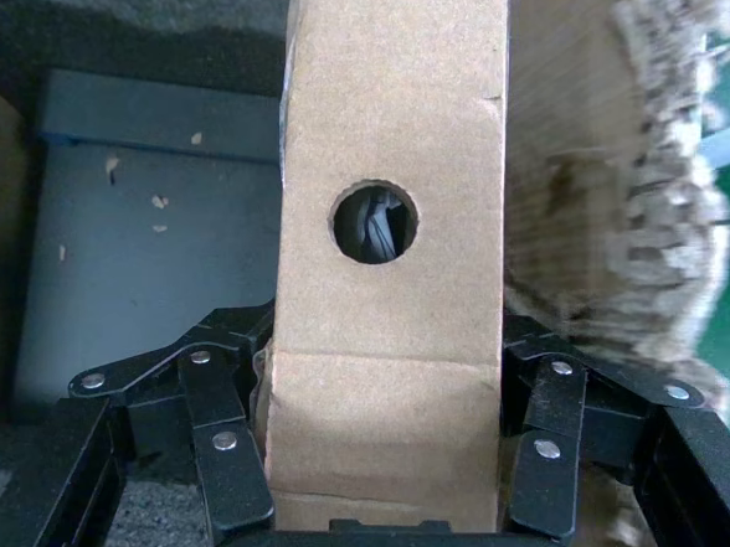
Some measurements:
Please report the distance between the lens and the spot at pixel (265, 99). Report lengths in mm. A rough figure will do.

Approximately 339mm

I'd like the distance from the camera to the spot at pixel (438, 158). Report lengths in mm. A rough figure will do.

Approximately 119mm

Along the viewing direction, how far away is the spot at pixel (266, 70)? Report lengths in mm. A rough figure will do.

Approximately 307mm

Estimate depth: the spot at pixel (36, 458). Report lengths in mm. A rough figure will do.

Approximately 84mm

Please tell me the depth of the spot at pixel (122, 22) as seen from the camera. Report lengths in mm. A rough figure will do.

Approximately 264mm

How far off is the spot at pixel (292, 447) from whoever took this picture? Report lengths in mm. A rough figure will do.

Approximately 115mm

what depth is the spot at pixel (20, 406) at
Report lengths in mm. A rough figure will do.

Approximately 326mm

